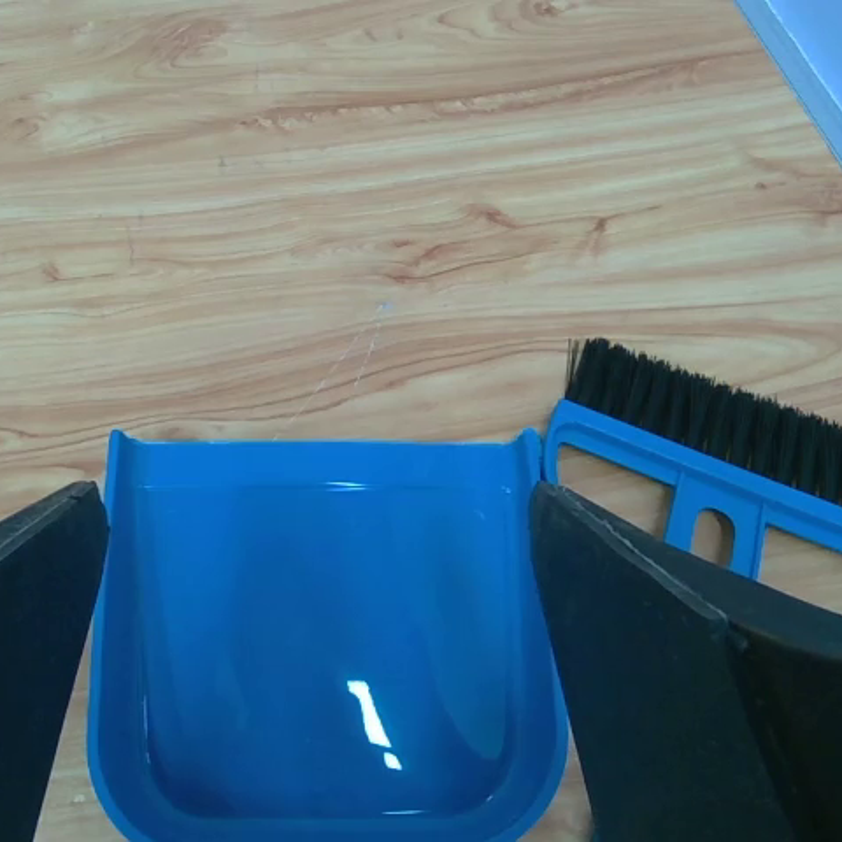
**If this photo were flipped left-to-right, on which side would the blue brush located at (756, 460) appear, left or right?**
Left

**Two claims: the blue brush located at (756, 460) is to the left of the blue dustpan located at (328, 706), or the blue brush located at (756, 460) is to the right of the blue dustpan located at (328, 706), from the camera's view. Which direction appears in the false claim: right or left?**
Left

